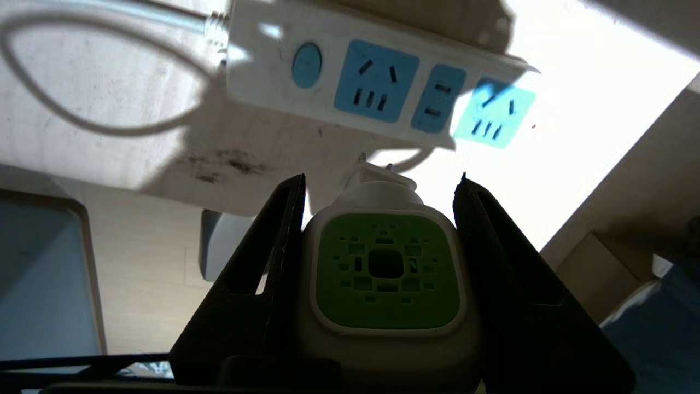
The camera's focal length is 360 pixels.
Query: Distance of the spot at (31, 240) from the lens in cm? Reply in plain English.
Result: Relative to the camera, the spot at (31, 240) sits at a depth of 98.4cm.
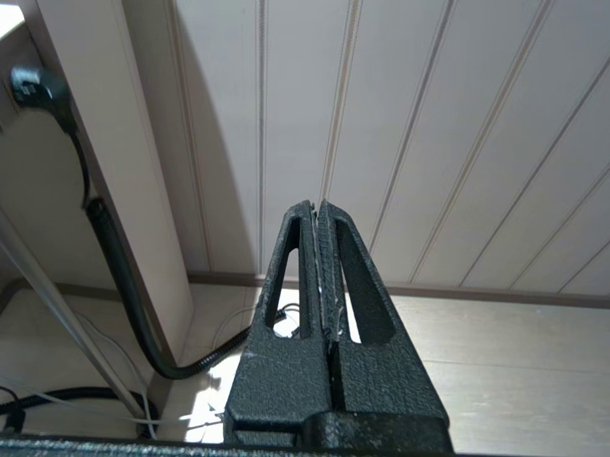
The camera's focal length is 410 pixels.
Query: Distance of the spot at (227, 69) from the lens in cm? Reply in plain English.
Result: Relative to the camera, the spot at (227, 69) sits at a depth of 63.9cm.
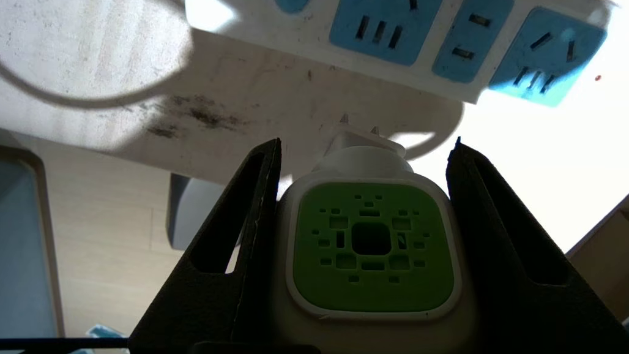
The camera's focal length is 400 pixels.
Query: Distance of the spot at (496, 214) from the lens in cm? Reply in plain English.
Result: Relative to the camera, the spot at (496, 214) sits at a depth of 8.8cm.
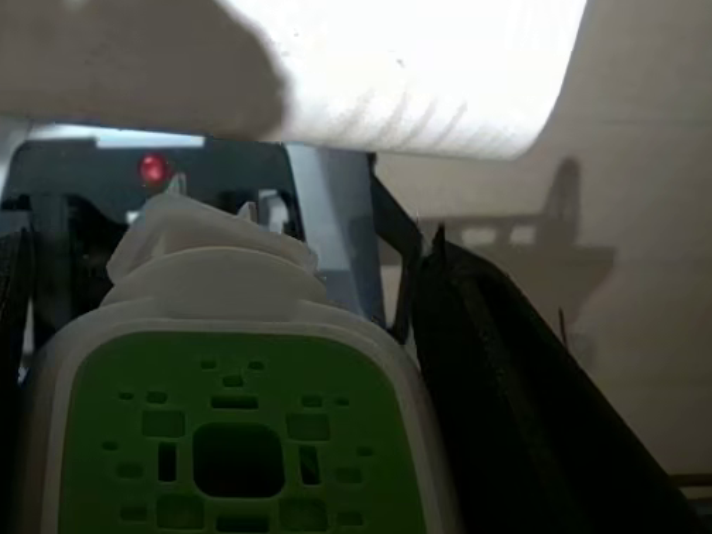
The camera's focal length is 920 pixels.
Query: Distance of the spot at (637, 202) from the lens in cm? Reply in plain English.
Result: Relative to the camera, the spot at (637, 202) sits at a depth of 126.7cm.
